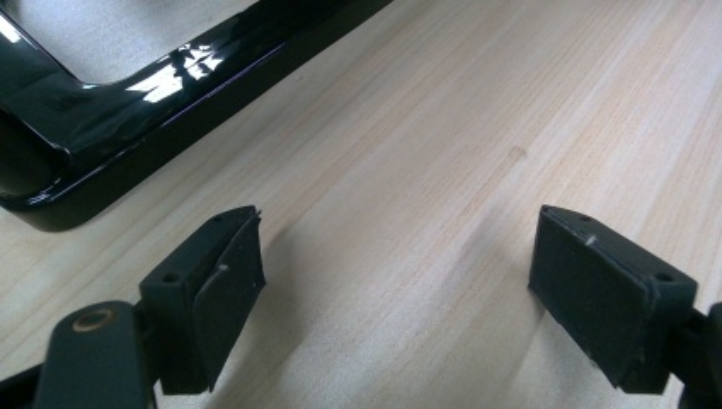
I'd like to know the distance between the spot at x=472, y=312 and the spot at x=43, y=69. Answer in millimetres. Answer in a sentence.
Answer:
Going straight from the spot at x=472, y=312 to the spot at x=43, y=69 covers 158mm.
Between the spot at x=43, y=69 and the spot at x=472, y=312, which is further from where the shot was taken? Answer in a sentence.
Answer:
Between the spot at x=472, y=312 and the spot at x=43, y=69, the greater distance from the camera belongs to the spot at x=43, y=69.
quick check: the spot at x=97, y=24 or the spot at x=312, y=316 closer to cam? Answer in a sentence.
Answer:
Looking at the spot at x=97, y=24 and the spot at x=312, y=316, the camera sits closer to the spot at x=312, y=316.
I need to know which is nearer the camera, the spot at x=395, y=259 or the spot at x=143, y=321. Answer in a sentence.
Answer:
Looking at the spot at x=395, y=259 and the spot at x=143, y=321, the camera sits closer to the spot at x=143, y=321.
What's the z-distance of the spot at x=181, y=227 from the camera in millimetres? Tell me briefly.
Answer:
From the lens, the spot at x=181, y=227 is about 111mm away.
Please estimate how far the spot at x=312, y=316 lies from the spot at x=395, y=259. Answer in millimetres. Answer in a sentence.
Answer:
The actual distance between the spot at x=312, y=316 and the spot at x=395, y=259 is close to 28mm.
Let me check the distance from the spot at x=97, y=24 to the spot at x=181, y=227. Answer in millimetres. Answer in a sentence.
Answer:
As the crow flies, the spot at x=97, y=24 to the spot at x=181, y=227 is 112mm.
